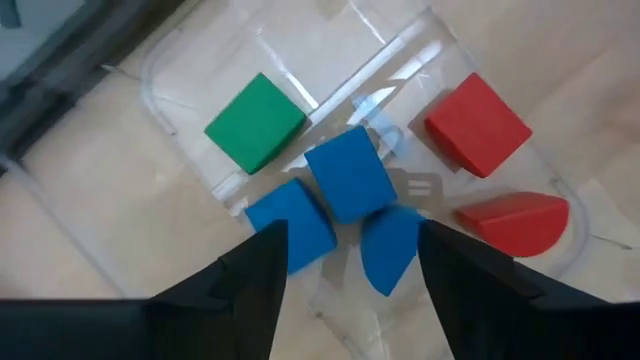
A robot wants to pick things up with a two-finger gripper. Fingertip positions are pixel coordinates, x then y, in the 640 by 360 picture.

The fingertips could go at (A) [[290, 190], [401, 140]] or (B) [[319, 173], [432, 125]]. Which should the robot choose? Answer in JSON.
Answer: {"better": "A", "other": "blocked"}

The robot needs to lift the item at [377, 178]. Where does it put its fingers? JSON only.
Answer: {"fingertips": [[364, 287], [370, 115]]}

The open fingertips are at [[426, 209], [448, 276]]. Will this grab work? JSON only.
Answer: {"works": false, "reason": "misses"}

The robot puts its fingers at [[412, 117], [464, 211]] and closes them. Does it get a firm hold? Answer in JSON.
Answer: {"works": false, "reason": "finger_hits_object"}

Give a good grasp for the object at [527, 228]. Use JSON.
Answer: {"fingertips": [[490, 181], [512, 262]]}

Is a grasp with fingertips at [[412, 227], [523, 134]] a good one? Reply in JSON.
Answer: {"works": false, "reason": "blocked"}

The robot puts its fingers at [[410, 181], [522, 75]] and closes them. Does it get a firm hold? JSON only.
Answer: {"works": true}

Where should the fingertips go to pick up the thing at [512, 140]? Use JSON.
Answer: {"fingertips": [[427, 165], [503, 91]]}

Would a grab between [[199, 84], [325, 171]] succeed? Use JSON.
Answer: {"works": false, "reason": "blocked"}

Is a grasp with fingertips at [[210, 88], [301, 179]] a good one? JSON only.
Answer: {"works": false, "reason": "blocked"}

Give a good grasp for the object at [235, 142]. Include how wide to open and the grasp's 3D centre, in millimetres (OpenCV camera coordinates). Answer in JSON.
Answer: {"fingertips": [[214, 179], [313, 73]], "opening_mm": 76, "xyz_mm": [-31, -29, 169]}

